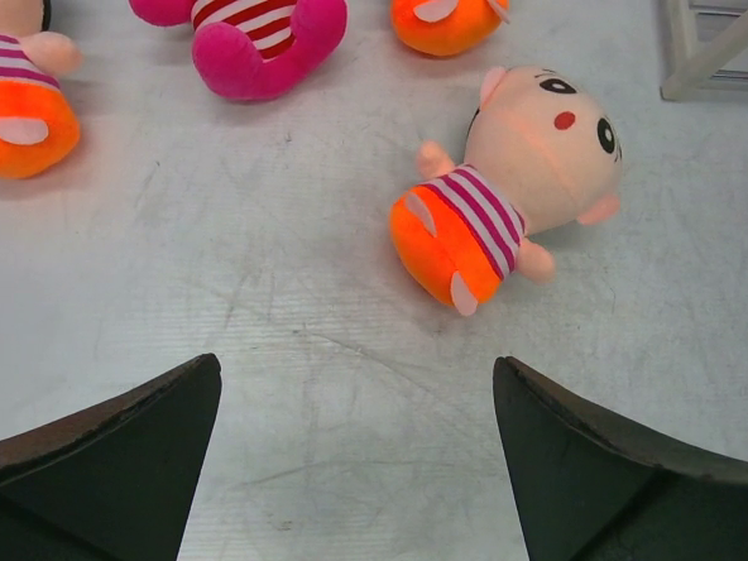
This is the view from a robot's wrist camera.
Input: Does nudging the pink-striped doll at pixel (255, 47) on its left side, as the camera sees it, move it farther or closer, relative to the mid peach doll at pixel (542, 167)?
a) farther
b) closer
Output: b
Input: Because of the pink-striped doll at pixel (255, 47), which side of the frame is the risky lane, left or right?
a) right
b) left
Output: b
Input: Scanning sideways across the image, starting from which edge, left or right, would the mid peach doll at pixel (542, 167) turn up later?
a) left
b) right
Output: a
